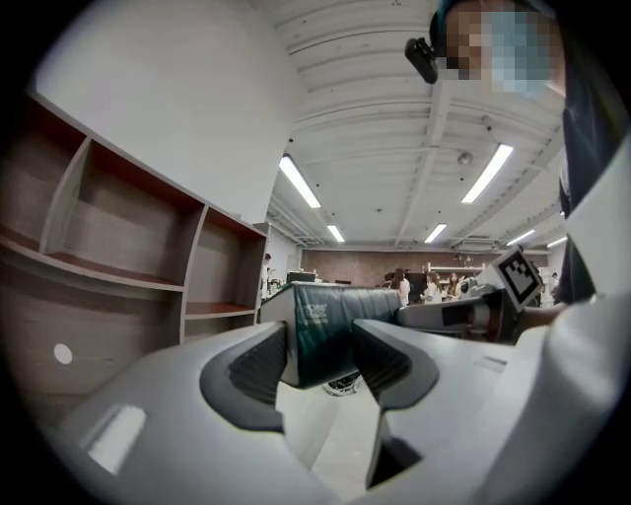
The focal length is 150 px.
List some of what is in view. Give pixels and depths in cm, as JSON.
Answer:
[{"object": "pack", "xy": [329, 331], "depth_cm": 10.4}]

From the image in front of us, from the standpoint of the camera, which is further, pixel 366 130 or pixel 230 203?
pixel 366 130

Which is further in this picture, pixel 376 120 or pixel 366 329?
pixel 376 120

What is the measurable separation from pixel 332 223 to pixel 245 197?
359.6cm

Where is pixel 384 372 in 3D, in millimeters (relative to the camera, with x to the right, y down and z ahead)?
(41, 73, 70)

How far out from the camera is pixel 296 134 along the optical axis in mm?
1572

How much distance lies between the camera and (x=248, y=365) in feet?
0.204

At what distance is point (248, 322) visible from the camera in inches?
17.14

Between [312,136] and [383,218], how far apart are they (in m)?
2.539

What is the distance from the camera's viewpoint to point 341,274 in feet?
16.314

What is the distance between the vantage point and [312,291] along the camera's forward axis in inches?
4.21

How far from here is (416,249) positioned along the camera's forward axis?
451.5cm

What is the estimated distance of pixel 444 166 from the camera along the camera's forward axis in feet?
5.105

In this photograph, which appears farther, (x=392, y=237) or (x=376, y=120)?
(x=392, y=237)

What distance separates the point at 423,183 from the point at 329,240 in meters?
3.401

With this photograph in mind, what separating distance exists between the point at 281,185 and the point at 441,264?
18.387 ft

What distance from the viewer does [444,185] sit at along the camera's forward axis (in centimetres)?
191.0

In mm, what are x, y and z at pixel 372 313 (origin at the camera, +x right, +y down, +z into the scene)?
(52, 59, 128)
